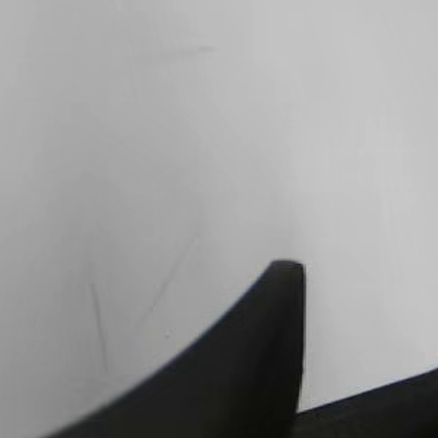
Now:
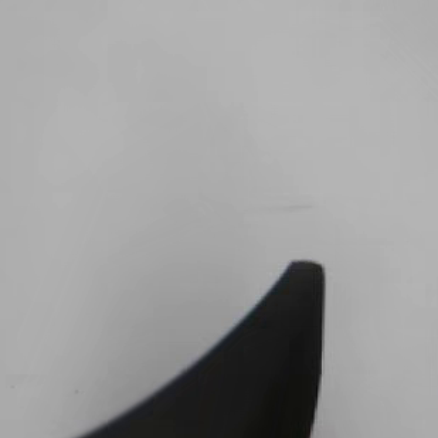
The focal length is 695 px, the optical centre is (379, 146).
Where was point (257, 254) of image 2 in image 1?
[153, 116]
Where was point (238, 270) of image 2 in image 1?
[134, 137]
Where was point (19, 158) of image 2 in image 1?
out of view
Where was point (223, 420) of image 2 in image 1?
on the gripper
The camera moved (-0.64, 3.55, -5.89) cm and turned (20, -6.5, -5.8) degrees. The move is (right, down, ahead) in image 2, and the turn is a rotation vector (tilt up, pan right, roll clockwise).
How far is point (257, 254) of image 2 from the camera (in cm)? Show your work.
In image 1: (153, 116)
Lens distortion: small
Without the rotation = (153, 116) rotated by (-20, 6.5, 5.8) degrees = (222, 343)
Parallax in y = 343 - 254 = 89 px
Pixels from centre = 343 - 146 = 197 px
Depth = (focal length · move down - pixels from centre · move ahead) / parallax = (695 · 3.55 - 197 · (-5.89)) / 89 = (2467.25 - (-1160.33)) / 89 = 3627.58 / 89 = 40.8 cm
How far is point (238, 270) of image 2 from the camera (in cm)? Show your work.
In image 1: (134, 137)
Lens distortion: small
Without the rotation = (134, 137) rotated by (-20, 6.5, 5.8) degrees = (200, 363)
Parallax in y = 363 - 270 = 93 px
Pixels from centre = 363 - 146 = 217 px
Depth = (focal length · move down - pixels from centre · move ahead) / parallax = (695 · 3.55 - 217 · (-5.89)) / 93 = (2467.25 - (-1278.13)) / 93 = 3745.38 / 93 = 40.3 cm
